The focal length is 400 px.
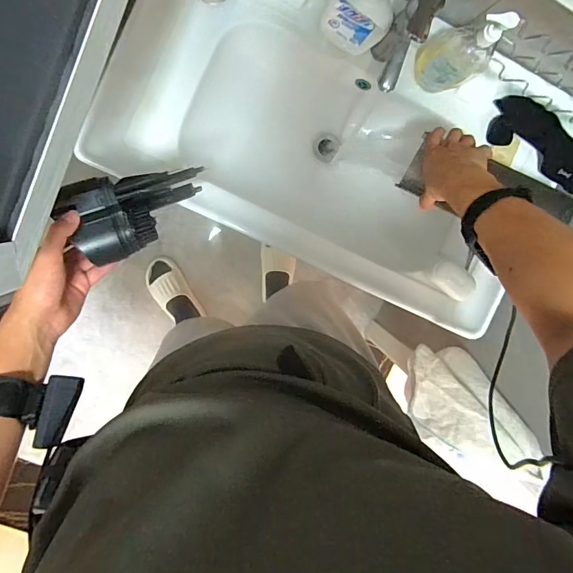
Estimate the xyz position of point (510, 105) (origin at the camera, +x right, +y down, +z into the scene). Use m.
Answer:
(0.415, -0.338, 0.721)

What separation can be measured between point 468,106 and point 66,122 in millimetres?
718

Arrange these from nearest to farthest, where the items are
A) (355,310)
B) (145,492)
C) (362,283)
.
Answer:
1. (145,492)
2. (362,283)
3. (355,310)

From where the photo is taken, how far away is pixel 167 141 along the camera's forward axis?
2.290ft

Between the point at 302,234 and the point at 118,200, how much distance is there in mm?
388

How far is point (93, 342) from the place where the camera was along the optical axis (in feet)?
4.906

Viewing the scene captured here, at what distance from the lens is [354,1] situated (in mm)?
572

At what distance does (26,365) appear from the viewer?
1.410ft

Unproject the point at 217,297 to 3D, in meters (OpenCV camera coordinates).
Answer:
(-0.266, 0.032, 1.548)

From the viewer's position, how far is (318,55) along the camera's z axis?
0.732 m

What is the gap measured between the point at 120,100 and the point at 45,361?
44.8 cm

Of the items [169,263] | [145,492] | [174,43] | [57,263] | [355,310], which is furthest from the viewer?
[355,310]

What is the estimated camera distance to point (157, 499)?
0.264m

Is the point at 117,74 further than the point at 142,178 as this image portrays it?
Yes

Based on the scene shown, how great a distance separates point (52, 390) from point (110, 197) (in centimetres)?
22.0

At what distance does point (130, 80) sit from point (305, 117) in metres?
0.348

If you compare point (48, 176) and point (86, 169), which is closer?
point (48, 176)

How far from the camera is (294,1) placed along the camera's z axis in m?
0.669

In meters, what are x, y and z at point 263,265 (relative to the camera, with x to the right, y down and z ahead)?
(-0.090, -0.088, 1.512)

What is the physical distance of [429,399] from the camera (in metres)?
0.984

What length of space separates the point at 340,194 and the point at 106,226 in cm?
53.7

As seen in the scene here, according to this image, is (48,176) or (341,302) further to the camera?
(341,302)

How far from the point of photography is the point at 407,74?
73.6cm
